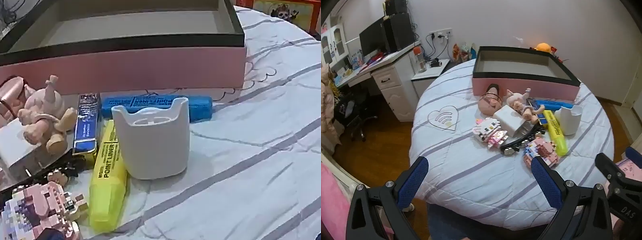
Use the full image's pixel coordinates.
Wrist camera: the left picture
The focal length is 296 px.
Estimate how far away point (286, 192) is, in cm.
20.7
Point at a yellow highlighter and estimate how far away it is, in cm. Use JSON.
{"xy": [108, 180], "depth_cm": 20.5}
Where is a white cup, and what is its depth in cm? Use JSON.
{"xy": [152, 140], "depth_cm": 20.2}
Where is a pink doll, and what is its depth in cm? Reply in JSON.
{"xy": [46, 113], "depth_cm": 22.3}
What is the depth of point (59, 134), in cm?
22.5
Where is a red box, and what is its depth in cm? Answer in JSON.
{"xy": [309, 13], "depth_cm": 102.8}
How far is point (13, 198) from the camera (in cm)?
18.2
